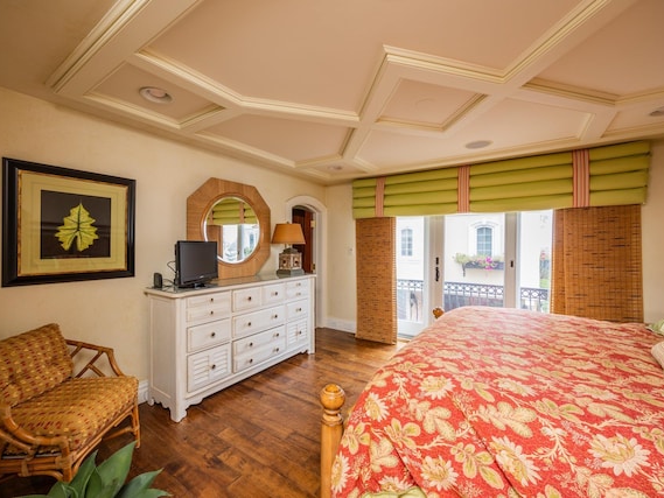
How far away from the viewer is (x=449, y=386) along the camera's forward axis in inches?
47.0

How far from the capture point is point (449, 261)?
386 cm

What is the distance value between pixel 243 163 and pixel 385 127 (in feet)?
5.88

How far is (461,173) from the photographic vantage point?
3.54 m

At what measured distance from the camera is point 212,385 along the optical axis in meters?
2.44

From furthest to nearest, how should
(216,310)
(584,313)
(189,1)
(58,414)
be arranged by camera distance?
(584,313) → (216,310) → (58,414) → (189,1)

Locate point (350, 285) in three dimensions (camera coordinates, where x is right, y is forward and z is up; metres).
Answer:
(0.29, 4.48, -0.58)

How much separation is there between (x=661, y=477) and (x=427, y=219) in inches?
132

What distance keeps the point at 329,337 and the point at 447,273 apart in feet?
6.39

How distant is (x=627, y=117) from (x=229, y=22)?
9.81 ft

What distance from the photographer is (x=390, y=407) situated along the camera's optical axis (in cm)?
119

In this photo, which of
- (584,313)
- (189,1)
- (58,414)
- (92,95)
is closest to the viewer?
(189,1)

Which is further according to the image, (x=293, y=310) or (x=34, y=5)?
(x=293, y=310)

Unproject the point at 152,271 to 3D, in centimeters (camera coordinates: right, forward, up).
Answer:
(-165, 251, -20)

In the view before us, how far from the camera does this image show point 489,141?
2.81 meters

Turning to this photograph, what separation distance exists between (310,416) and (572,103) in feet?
9.96

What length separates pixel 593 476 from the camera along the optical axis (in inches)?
33.6

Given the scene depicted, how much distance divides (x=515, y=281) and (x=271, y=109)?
3350 millimetres

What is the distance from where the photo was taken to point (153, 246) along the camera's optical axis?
2.52m

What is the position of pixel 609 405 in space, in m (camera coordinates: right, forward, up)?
(1.04, 1.07, -0.58)

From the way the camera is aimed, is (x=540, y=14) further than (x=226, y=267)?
No

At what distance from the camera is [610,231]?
2896mm
